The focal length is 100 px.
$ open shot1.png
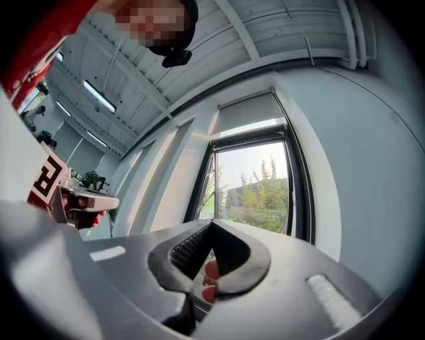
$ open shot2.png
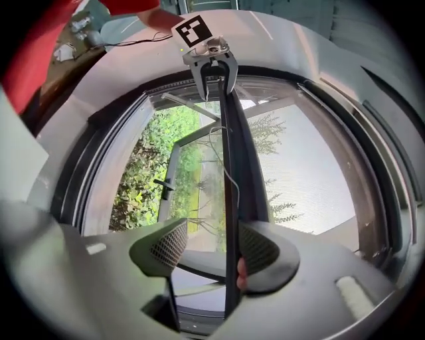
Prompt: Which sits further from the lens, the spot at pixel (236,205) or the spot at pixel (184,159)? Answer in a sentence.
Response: Out of the spot at pixel (184,159) and the spot at pixel (236,205), the one further from the camera is the spot at pixel (184,159).

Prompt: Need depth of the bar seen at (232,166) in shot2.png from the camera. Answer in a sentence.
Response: From where the picture was taken, the bar seen at (232,166) in shot2.png is about 0.11 meters away.

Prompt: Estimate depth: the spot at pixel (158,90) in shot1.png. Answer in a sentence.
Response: As far as I can tell, the spot at pixel (158,90) in shot1.png is 1.53 meters from the camera.

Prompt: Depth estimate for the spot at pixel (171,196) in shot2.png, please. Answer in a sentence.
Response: The spot at pixel (171,196) in shot2.png lies at roughly 0.51 meters from the camera.

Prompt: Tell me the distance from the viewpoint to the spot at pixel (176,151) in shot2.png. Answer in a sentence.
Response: The spot at pixel (176,151) in shot2.png lies at roughly 0.64 meters from the camera.

